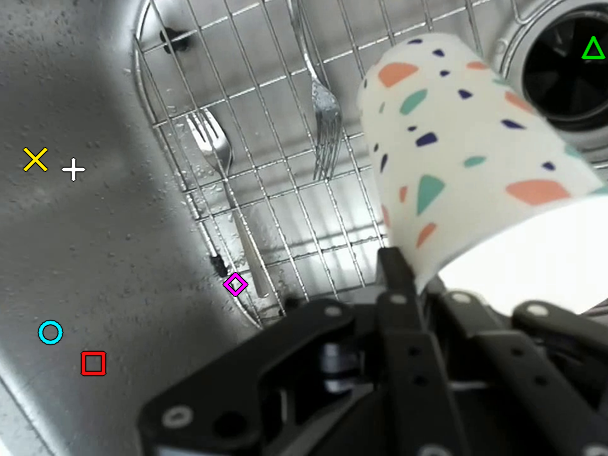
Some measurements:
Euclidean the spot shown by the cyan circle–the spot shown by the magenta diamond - 18.4 centimeters
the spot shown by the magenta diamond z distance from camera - 44.7 centimeters
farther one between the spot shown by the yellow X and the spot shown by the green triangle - the spot shown by the green triangle
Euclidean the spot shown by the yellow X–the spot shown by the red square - 13.8 centimeters
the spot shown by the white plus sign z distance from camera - 33.0 centimeters
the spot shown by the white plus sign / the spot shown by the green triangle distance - 40.4 centimeters
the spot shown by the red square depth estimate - 31.0 centimeters
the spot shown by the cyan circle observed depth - 28.6 centimeters
